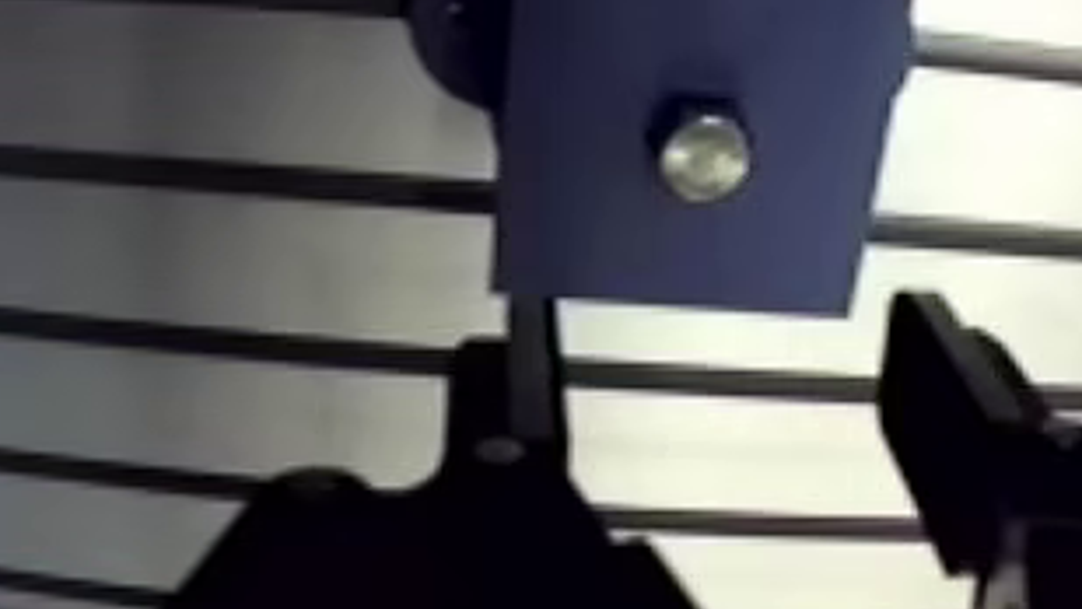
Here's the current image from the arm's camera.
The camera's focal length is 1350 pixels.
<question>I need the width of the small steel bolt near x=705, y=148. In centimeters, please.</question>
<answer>1.7</answer>
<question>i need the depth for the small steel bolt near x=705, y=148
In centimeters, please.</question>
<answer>24.7</answer>
